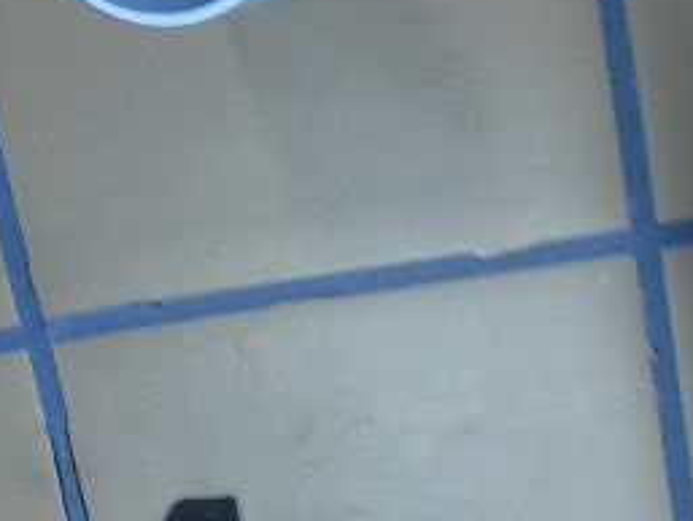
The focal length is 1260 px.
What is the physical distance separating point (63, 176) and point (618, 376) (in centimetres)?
22.2

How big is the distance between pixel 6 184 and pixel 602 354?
23.4 cm

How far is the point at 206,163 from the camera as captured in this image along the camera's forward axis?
1.576 ft

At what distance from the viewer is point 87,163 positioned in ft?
1.610

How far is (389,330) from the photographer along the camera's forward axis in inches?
18.85

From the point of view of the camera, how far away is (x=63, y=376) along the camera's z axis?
1.680 ft

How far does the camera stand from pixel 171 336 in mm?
499

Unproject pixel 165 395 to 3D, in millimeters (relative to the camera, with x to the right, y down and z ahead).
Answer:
(-69, 52, 505)

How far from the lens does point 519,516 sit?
484mm

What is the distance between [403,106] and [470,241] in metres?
0.055

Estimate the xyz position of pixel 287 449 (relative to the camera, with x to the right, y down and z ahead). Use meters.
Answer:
(-0.022, 0.073, 0.499)

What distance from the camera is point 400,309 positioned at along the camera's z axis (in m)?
0.476

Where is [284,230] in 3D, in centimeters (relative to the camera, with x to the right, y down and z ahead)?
(-2.3, -1.1, 47.9)

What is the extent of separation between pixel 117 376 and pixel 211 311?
47 millimetres

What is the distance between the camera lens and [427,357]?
478 millimetres

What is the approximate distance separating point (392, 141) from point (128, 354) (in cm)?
13.4

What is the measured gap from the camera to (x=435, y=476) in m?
0.488

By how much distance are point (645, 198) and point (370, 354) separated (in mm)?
120
